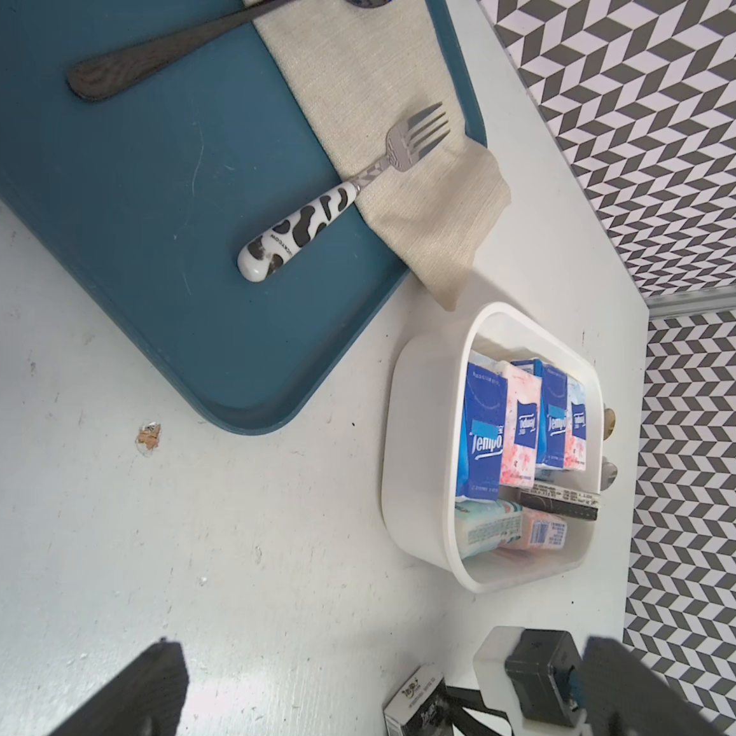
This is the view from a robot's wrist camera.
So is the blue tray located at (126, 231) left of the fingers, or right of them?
left
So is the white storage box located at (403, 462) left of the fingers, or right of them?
right
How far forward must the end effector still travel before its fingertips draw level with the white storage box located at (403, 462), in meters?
0.159
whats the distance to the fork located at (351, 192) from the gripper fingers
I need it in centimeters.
21.7
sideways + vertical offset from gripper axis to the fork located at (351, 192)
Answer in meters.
left by 0.001; up by 0.078
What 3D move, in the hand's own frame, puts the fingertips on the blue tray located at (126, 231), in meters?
left by 0.093; up by 0.067; forward by 0.123
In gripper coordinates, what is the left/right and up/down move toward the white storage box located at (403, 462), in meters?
right by 0.031; down by 0.064
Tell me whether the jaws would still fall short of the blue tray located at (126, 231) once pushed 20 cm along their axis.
No
